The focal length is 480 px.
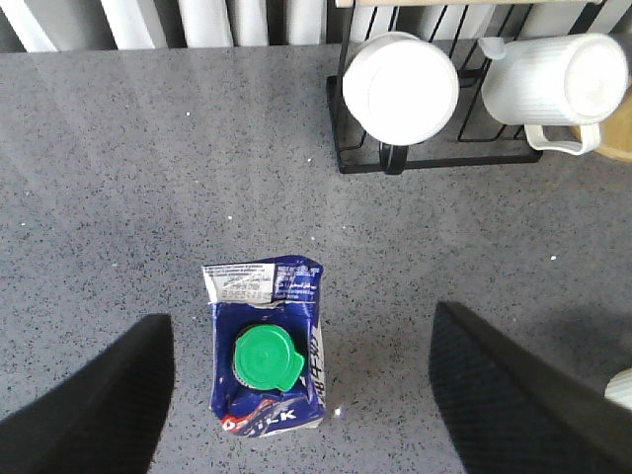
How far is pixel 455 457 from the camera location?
1.337 ft

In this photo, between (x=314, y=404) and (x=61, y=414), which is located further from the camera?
(x=314, y=404)

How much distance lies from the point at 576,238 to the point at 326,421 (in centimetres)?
31.7

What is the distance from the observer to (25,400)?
408 millimetres

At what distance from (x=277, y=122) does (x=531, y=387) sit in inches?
19.81

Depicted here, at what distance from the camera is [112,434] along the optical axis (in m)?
0.08

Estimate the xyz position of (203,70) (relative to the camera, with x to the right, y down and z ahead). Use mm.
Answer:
(-135, -174, 584)

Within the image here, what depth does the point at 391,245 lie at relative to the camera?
493 mm

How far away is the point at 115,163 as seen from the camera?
51.7 centimetres

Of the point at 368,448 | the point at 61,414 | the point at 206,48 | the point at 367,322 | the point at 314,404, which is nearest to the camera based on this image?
the point at 61,414

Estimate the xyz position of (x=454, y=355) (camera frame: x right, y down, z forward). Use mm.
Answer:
(29, 29, 102)

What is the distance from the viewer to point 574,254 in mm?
500

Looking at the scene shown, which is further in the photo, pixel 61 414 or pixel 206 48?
pixel 206 48

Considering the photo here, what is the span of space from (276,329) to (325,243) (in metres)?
0.24

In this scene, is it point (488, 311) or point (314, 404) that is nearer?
point (314, 404)

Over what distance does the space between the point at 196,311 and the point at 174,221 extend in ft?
0.32

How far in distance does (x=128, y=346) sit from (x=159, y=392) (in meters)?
0.01

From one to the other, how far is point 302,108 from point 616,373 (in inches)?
16.32

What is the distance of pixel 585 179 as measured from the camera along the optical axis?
545mm

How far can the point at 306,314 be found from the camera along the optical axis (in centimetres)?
25.6

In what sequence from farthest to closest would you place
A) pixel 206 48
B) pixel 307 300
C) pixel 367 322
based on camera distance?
pixel 206 48, pixel 367 322, pixel 307 300

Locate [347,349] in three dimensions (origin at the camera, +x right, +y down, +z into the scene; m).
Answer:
(0.028, 0.122, 0.443)

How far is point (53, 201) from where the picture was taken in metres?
0.49
